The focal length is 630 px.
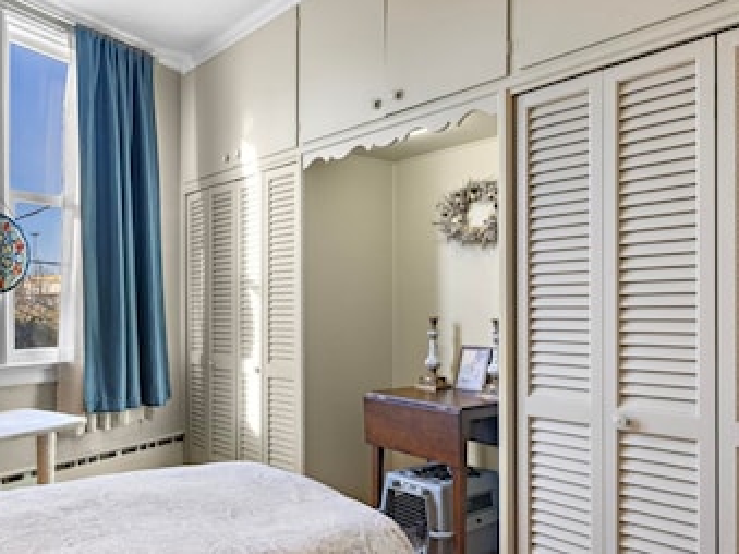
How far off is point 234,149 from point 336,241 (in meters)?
0.78

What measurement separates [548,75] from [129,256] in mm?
2202

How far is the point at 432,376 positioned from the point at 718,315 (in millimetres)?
1446

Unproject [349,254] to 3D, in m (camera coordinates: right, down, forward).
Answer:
(-0.13, -0.12, 3.41)

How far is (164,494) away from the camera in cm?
188

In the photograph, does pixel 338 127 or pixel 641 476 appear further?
pixel 338 127

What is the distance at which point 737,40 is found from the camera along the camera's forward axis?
6.37 feet

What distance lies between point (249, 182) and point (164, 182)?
0.68 m

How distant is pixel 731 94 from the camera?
195 cm

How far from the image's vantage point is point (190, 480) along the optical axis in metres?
2.03

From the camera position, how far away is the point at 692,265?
6.56ft

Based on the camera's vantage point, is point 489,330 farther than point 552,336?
Yes

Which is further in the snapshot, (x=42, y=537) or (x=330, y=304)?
(x=330, y=304)

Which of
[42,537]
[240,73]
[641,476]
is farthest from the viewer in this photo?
[240,73]

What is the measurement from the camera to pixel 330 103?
2.97 meters

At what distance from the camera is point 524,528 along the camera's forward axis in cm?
229

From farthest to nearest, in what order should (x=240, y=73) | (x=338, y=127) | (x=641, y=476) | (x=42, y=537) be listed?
(x=240, y=73) → (x=338, y=127) → (x=641, y=476) → (x=42, y=537)

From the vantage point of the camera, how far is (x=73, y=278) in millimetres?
3100

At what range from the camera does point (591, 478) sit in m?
2.14

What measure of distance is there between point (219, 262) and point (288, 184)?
710 mm

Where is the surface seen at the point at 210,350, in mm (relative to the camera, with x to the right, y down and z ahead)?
(-950, 433, 3572)

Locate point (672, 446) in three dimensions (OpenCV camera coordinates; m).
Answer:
(0.86, 0.50, 2.00)

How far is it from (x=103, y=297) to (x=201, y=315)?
24.8 inches
